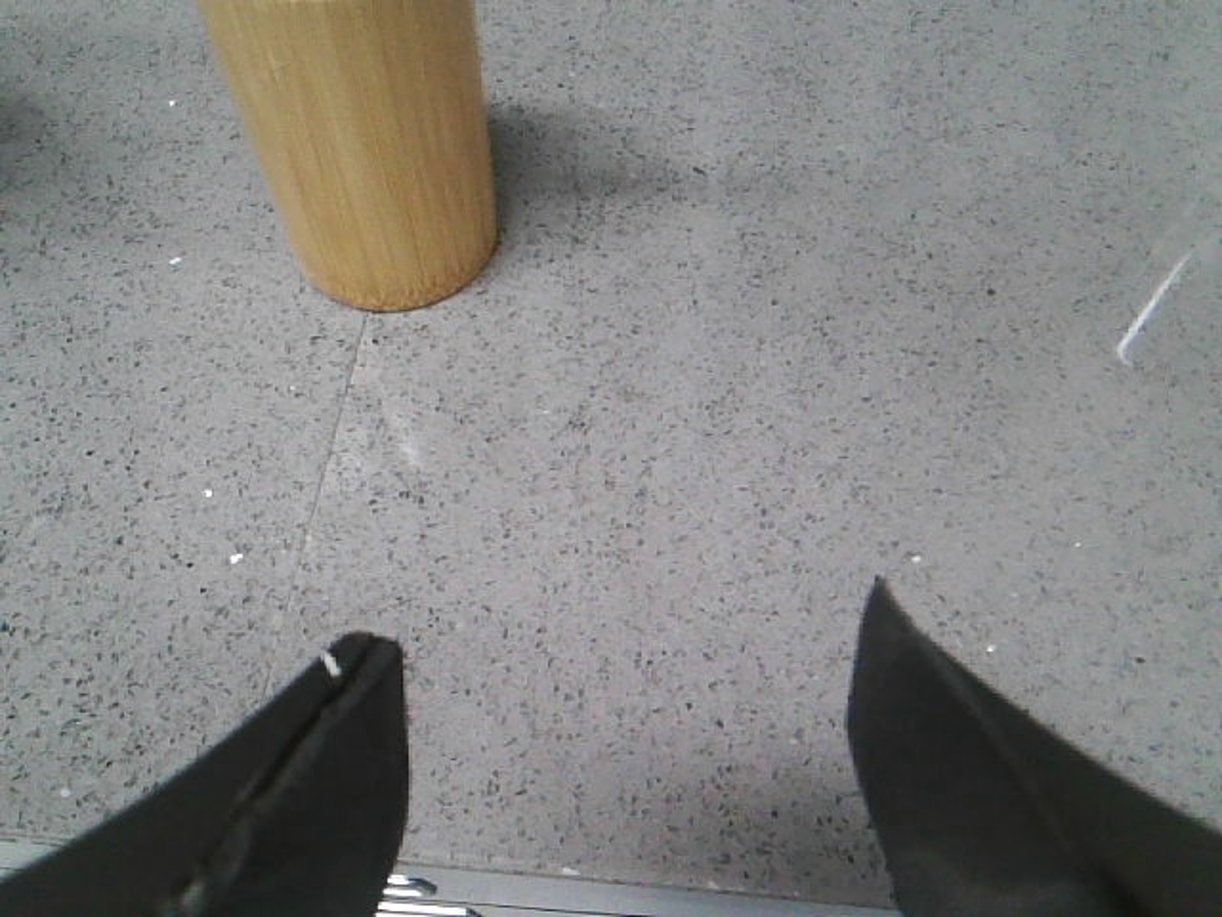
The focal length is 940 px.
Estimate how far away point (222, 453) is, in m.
0.33
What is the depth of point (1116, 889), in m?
0.06
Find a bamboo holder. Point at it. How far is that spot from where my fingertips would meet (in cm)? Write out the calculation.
Where the fingertips would meet: pixel (629, 694), depth ≈ 11.7 cm
Bamboo holder: pixel (358, 94), depth ≈ 27.0 cm
Forward = object depth - fingertip depth = 27.0 - 11.7 = 15.3 cm
Right of the fingertips ≈ -7.3 cm
Down from the fingertips ≈ -12.9 cm
Distance = √(forward² + right² + down²) = √(15.3² + (-7.3)² + (-12.9)²) = 21.3 cm
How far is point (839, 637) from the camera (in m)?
0.29
